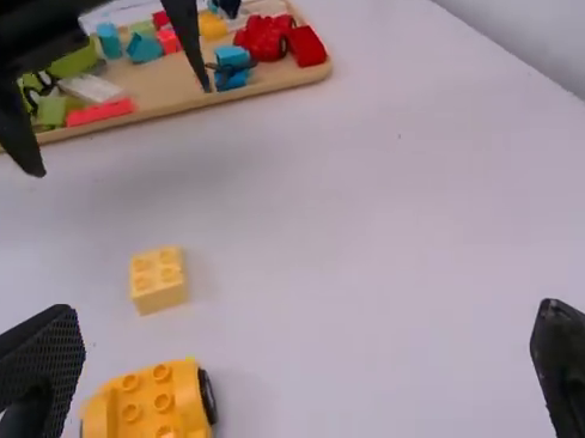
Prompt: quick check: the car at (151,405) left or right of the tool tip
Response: left

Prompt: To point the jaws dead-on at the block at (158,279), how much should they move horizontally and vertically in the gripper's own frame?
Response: left 9.2 cm, down 12.6 cm

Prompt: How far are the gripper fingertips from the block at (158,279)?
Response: 22.5 cm

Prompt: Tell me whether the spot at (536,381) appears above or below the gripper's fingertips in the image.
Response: below

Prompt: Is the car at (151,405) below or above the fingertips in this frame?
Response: below

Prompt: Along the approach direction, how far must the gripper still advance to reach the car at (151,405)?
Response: 8.3 cm

